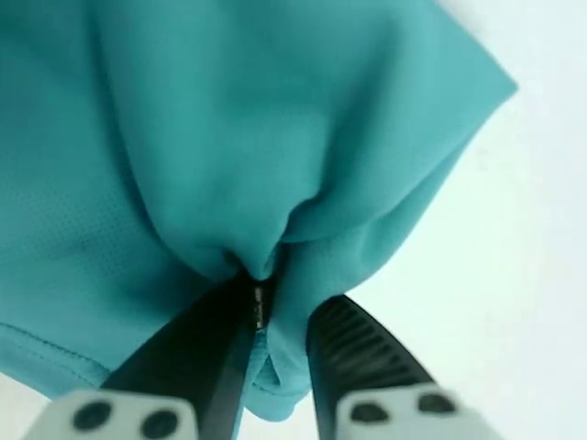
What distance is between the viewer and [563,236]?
14.3 centimetres

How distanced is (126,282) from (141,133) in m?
0.046

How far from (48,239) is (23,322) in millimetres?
34

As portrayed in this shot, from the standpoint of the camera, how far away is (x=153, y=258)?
0.124 metres

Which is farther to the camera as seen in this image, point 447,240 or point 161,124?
point 447,240

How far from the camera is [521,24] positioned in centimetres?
11.4

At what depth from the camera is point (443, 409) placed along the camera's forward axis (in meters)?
0.076

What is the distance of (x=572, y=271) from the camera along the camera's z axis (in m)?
0.149

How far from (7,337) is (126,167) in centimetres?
7.0

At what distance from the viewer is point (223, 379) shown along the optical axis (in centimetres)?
8.8

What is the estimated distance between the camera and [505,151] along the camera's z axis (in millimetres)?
129

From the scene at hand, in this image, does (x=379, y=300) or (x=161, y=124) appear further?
(x=379, y=300)

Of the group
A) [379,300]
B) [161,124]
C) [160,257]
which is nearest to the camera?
[161,124]

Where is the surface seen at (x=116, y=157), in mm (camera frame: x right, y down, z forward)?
(-50, -17, 112)

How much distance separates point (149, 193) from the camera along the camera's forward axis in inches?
4.42

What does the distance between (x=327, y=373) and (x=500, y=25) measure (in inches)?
4.04

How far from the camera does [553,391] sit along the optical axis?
0.174 meters

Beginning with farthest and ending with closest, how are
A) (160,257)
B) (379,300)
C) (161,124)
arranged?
1. (379,300)
2. (160,257)
3. (161,124)

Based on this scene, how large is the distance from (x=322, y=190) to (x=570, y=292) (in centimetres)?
10.8

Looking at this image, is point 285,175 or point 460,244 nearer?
point 285,175

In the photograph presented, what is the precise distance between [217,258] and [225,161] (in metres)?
0.029

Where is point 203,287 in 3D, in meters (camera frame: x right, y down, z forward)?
(-0.031, 0.021, 0.130)

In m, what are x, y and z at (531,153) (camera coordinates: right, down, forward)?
(0.072, -0.021, 0.130)
